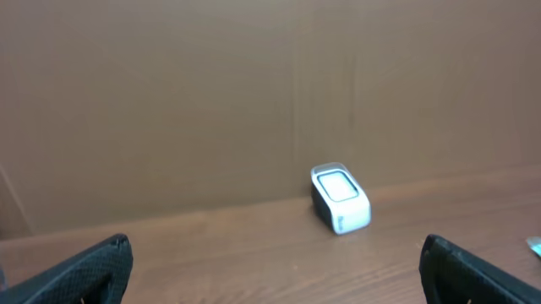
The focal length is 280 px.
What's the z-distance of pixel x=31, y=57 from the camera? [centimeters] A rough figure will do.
53 cm.

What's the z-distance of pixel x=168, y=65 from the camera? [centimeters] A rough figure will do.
56 cm.

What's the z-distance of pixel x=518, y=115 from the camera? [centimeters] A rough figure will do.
72 cm.

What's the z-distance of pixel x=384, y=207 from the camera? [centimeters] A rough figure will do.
64 cm.

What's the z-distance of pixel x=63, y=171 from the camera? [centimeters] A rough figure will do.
62 cm.

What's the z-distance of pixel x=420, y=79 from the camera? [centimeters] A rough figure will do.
65 cm.

